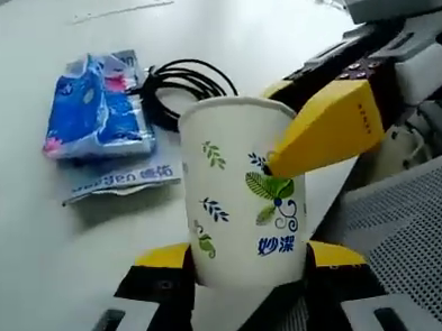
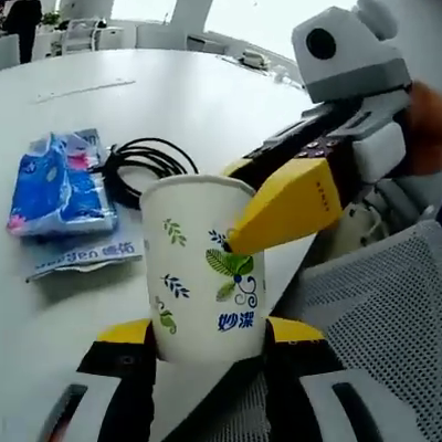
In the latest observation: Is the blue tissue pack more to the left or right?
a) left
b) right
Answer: a
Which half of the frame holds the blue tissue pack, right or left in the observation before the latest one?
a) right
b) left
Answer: b
